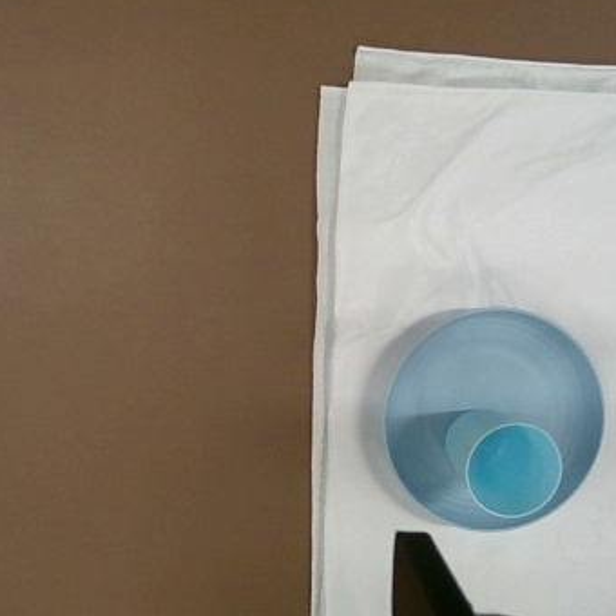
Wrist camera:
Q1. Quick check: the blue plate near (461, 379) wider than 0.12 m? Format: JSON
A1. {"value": true}

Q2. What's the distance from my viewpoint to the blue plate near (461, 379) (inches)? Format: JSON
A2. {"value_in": 24.6}

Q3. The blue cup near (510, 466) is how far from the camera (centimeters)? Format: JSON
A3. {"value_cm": 58.9}

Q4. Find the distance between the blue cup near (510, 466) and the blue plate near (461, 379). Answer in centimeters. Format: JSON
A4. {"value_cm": 8.4}

